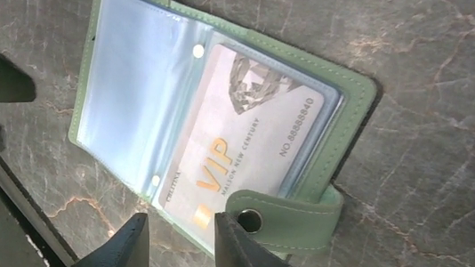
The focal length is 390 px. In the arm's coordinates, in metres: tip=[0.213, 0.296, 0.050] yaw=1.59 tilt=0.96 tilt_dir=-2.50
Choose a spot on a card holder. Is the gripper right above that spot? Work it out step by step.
Card holder: at (166, 53)
Where the gripper would land: (227, 205)
Error right in the image ≈ -0.034 m
Error up in the image ≈ 0.070 m
Image right, in the arm's axes = (cos(yaw), sin(yaw)) = (cos(1.59), sin(1.59)) = (-0.019, 1.000)
Image up, in the arm's axes = (-sin(yaw), cos(yaw)) = (-1.000, -0.019)
Move = error right · image right + error up · image up = -0.034 · (-0.019, 1.000) + 0.070 · (-1.000, -0.019) = (-0.069, -0.035) m
Goal = tip + move = (0.213, 0.296) + (-0.069, -0.035) = (0.144, 0.261) m
Length of the move = √((-0.069)² + (-0.035)²) = 0.077 m
Lined up (within 0.02 m)? 0.077 ≥ 0.02, so no
